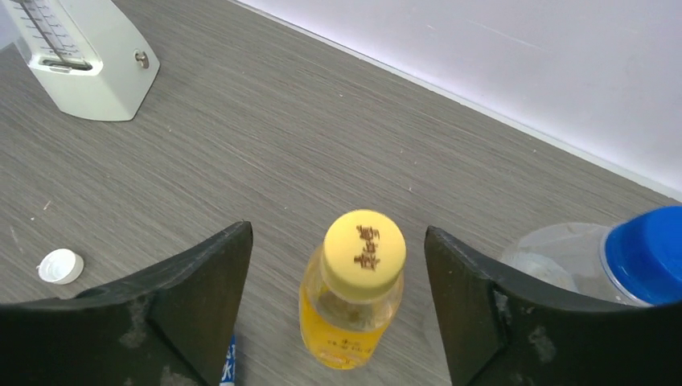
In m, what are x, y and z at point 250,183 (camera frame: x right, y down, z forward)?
(-0.101, -0.011, 0.380)

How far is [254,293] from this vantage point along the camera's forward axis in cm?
32.6

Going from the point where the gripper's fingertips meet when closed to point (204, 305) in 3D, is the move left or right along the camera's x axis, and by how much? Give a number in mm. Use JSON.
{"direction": "left", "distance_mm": 37}

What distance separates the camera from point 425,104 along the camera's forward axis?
440 mm

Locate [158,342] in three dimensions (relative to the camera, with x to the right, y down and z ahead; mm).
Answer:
(-41, 33, 76)

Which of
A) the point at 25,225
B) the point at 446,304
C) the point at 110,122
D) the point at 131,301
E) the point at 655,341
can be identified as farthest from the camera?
the point at 110,122

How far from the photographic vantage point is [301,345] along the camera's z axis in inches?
12.07

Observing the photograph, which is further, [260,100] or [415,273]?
[260,100]

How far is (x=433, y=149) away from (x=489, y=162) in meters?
0.07

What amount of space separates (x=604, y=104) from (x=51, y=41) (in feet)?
1.90

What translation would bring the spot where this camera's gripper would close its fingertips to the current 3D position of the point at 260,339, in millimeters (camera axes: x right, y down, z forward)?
(-70, 112, 158)

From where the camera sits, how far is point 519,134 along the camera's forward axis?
1.388 ft

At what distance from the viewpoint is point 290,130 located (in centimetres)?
41.6

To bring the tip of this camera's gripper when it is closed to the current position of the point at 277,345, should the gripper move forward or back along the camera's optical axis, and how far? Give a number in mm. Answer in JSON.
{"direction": "forward", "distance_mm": 156}

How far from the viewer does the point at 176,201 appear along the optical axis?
1.207ft

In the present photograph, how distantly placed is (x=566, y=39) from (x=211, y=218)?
0.40 meters

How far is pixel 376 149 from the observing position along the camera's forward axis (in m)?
0.41

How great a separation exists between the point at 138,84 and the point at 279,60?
0.579 feet

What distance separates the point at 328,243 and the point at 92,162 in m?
0.39

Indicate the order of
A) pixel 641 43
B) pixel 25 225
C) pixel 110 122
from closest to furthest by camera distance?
pixel 641 43 → pixel 25 225 → pixel 110 122

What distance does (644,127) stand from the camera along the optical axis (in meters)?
0.37

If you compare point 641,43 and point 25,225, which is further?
point 25,225

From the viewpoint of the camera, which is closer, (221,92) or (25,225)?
(25,225)

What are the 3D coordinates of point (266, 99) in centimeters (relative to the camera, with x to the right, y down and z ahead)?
(-9.6, -11.9, 43.7)

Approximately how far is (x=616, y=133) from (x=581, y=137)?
0.03 meters

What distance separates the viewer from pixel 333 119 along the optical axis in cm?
42.5

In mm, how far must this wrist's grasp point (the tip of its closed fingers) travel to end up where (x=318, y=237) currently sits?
207
